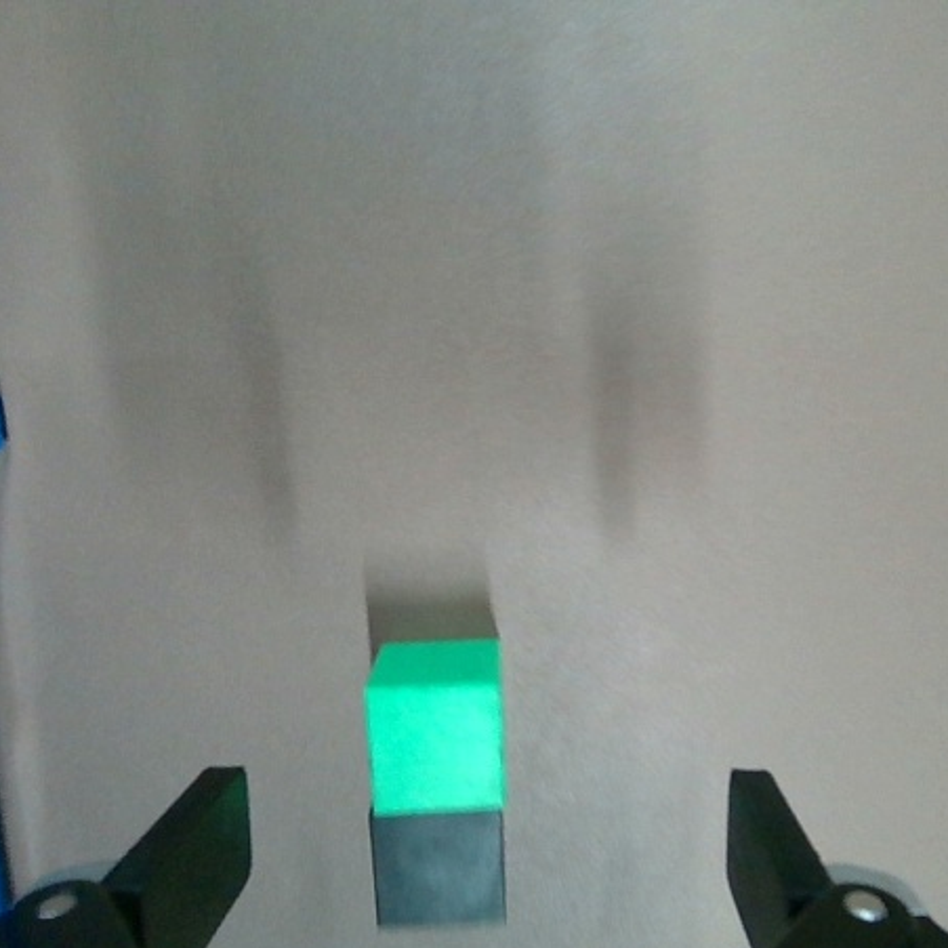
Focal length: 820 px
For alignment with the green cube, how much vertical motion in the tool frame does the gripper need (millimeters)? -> 18 up
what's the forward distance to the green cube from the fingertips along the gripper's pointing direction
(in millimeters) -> 29
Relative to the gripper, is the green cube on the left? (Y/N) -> Y
